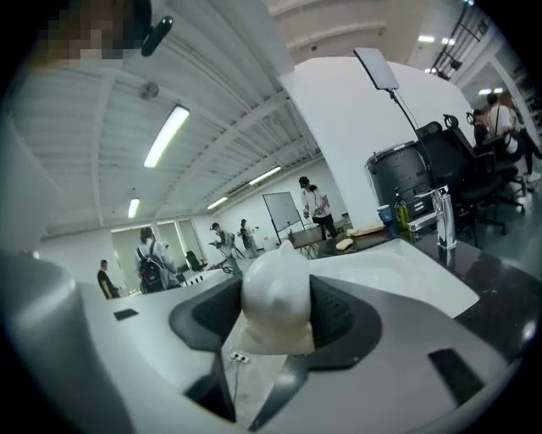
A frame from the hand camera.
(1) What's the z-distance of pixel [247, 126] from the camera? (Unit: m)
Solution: 2.06 meters
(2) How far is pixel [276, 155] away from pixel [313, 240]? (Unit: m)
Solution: 3.12 meters
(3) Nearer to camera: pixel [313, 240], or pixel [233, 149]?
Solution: pixel [313, 240]
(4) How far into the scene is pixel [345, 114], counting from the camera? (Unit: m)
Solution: 1.15 meters
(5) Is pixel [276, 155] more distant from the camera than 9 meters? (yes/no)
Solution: no
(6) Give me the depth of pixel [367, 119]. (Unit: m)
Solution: 1.05 meters
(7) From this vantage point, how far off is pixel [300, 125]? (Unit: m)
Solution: 2.36 meters
